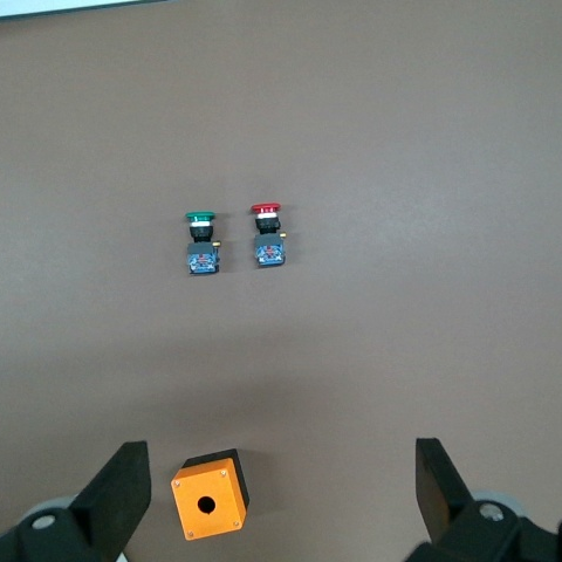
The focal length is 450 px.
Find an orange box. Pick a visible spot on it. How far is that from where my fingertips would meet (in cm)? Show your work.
Where the fingertips would meet: at (283, 447), depth ≈ 16.4 cm
Orange box: at (210, 491), depth ≈ 55.2 cm
Forward = object depth - fingertip depth = 55.2 - 16.4 = 38.8 cm
Right of the fingertips ≈ -11.5 cm
Down from the fingertips ≈ 19.5 cm
Distance = √(forward² + right² + down²) = √(38.8² + (-11.5)² + 19.5²) = 44.9 cm
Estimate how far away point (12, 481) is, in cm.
62.1
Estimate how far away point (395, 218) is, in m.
0.59
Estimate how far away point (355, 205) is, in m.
0.59
